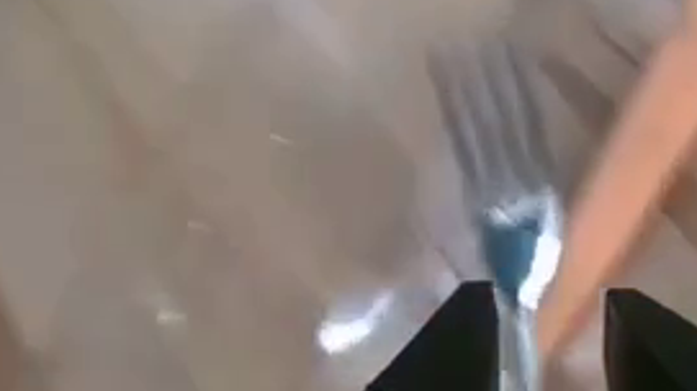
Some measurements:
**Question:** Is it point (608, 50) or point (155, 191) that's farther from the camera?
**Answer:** I'd go with point (155, 191).

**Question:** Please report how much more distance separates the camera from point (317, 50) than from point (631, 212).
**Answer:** Point (317, 50) sits 52 mm further back.

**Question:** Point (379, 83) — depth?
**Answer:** Roughly 242 mm from the viewpoint.

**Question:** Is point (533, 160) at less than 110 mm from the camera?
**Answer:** nope

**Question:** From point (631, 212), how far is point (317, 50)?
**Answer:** Around 106 mm, point to point.

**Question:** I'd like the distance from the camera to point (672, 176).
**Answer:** I'd say 200 mm.

